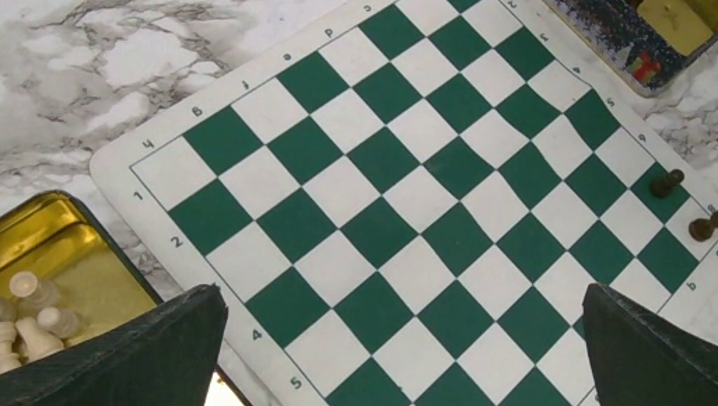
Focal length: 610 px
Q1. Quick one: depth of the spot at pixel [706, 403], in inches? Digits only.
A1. 3.1

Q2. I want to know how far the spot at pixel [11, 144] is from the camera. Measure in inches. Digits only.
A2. 15.3

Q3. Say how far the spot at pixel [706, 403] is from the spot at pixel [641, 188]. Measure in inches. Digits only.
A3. 15.2

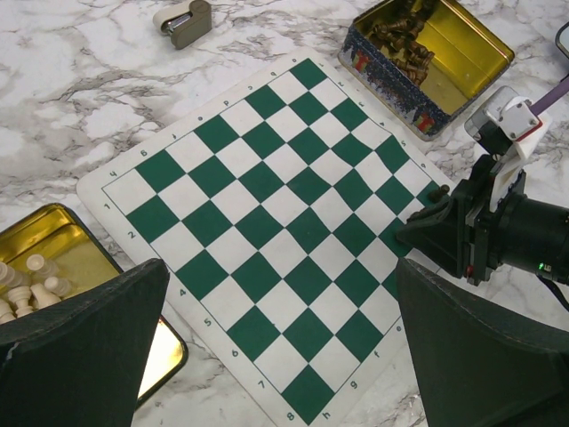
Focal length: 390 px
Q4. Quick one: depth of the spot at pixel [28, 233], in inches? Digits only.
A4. 12.8

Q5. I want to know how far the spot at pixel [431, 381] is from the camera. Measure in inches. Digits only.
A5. 4.3

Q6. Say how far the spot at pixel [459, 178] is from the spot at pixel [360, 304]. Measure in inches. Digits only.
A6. 8.4

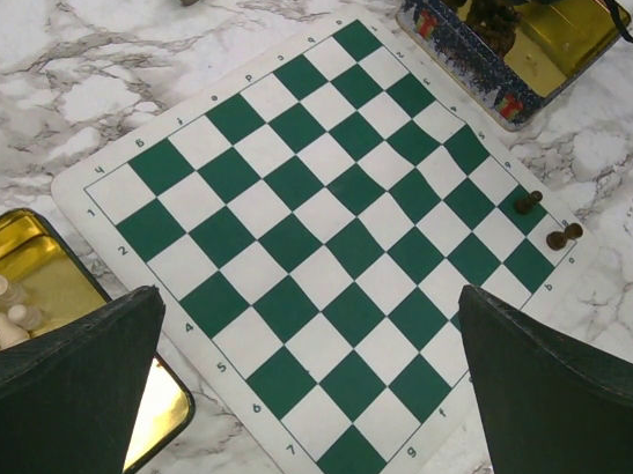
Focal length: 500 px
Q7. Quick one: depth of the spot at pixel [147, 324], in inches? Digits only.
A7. 5.4

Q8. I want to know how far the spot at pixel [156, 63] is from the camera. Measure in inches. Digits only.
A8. 16.8

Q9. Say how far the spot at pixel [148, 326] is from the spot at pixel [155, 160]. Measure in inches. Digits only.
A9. 11.1

